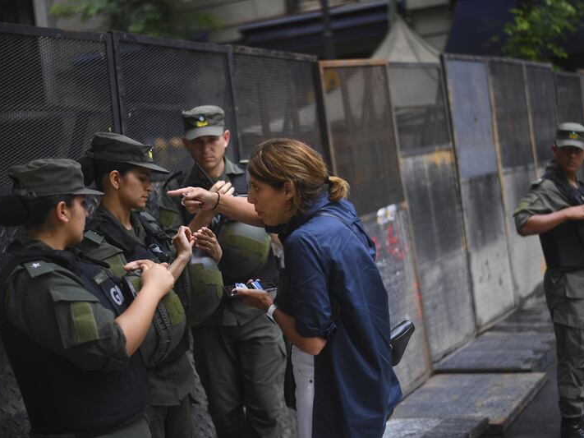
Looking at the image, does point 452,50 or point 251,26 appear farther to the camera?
point 251,26

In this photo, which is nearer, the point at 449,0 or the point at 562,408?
the point at 562,408

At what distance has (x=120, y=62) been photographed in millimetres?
5039

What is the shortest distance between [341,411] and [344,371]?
0.14 m

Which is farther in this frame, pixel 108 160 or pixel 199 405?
pixel 199 405

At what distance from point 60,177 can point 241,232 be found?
5.58ft

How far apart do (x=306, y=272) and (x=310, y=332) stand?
0.68 feet

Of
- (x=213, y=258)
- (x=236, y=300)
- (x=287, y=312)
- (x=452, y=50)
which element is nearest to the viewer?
(x=287, y=312)

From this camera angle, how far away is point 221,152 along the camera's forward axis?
5.02 meters

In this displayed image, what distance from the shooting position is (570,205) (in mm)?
6357

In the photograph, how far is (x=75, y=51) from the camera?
477cm

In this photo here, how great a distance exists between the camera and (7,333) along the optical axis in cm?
324

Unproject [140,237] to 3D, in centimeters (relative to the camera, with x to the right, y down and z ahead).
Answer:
(-65, 8, 417)

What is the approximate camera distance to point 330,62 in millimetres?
7302

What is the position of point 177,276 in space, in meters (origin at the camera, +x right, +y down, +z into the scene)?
(-0.43, 0.22, 3.67)

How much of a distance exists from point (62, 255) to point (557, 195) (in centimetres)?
404

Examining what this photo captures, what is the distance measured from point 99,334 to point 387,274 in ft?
15.2

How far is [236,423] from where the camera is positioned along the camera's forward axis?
5.14 m

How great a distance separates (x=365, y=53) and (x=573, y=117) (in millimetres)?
9322

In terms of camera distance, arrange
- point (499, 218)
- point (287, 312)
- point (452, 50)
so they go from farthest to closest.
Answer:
point (452, 50) > point (499, 218) > point (287, 312)

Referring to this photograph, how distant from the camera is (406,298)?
309 inches

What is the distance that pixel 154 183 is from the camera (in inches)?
206

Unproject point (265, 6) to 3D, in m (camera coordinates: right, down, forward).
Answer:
(-0.63, -5.05, 22.99)
